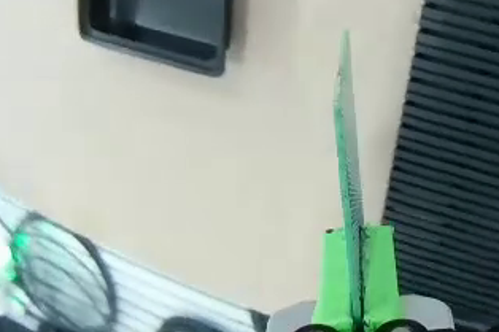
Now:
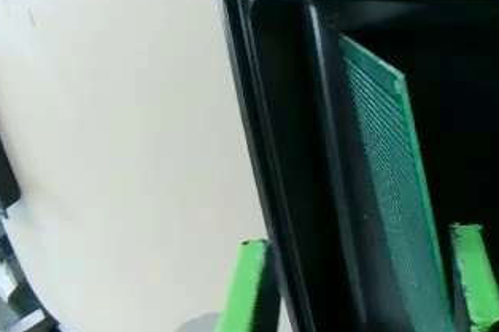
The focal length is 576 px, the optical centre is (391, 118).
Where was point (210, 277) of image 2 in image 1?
out of view
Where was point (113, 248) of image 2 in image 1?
out of view
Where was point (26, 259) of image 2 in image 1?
out of view
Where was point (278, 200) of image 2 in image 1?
out of view
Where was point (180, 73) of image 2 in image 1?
out of view
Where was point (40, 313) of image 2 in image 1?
out of view
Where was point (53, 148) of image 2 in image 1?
out of view
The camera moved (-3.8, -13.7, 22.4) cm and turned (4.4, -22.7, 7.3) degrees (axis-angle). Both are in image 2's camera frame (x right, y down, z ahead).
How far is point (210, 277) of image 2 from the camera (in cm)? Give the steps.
Match in image 1: out of view, so can't triangulate
Depth ~ 32.1 cm
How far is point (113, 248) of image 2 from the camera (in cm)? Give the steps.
Match in image 1: out of view, so can't triangulate
Depth ~ 40.2 cm
